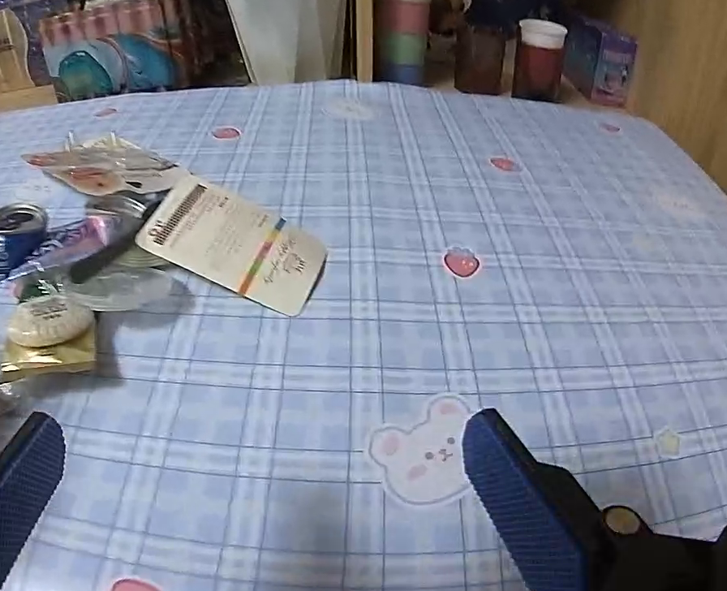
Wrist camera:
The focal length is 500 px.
Prompt: closest to cam between the point at (64, 534) and the point at (635, 330)?
A) the point at (635, 330)
B) the point at (64, 534)
Response: B) the point at (64, 534)

Prompt: Length of the straight line joining the point at (289, 15) and the point at (208, 104)?
A) 0.10 meters
B) 0.15 meters
Response: B) 0.15 meters

Prompt: How far back from the point at (445, 155) is the point at (289, 15) along the optical axis?
A) 0.02 meters
B) 0.05 meters
C) 0.08 meters
D) 0.03 meters
Response: C) 0.08 meters

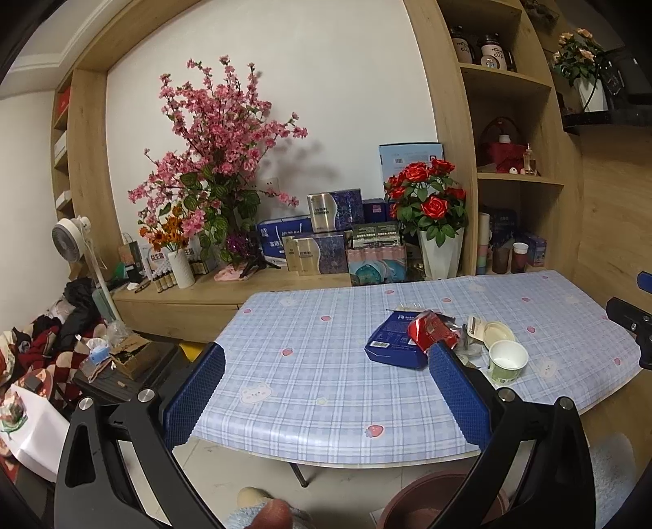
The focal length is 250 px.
Prompt: closest to cam between the point at (131, 411) and the point at (211, 316)?
A) the point at (131, 411)
B) the point at (211, 316)
Response: A) the point at (131, 411)

Prompt: Length of the straight line joining the point at (287, 95) and the point at (332, 424)?
A) 3.27 meters
B) 1.25 meters
C) 2.02 meters
Response: B) 1.25 meters

Prompt: How far back from the point at (332, 424) is the point at (505, 258) along the optical axis?
A) 0.41 meters
B) 0.81 meters
Response: A) 0.41 meters

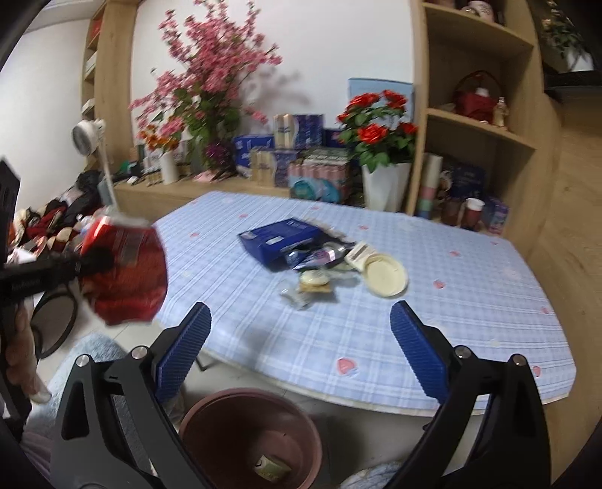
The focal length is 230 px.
Prompt: closest to cam between the point at (329, 236) and the point at (315, 343)?
A) the point at (329, 236)
B) the point at (315, 343)
Response: B) the point at (315, 343)

Prompt: Length of the straight line joining the point at (315, 343) and the point at (384, 171)?
A) 0.56 meters
B) 0.94 meters
C) 0.34 meters
D) 0.20 meters
Response: A) 0.56 meters

Prompt: How far back from the point at (414, 246) is the point at (417, 103) along the optical axis?
A) 0.18 meters
B) 0.09 meters
C) 0.02 meters
D) 0.05 meters
Response: B) 0.09 meters

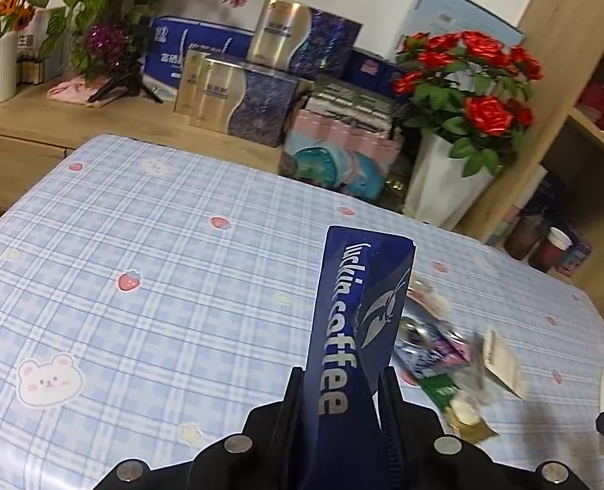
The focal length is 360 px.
Prompt: closest to cam between the point at (138, 94) and the point at (400, 53)?
A) the point at (400, 53)
B) the point at (138, 94)
Response: A) the point at (400, 53)

Prompt: Length of the straight line joining the point at (94, 285) and the point at (554, 102)?
A) 0.78 meters
B) 8.08 meters
C) 1.71 meters
D) 3.71 meters
Response: A) 0.78 meters

Prompt: How far back from the point at (94, 285) is the point at (554, 102) along the optical axis?
A) 0.71 meters
B) 0.19 meters
C) 0.46 meters
D) 0.30 meters
Response: B) 0.19 meters

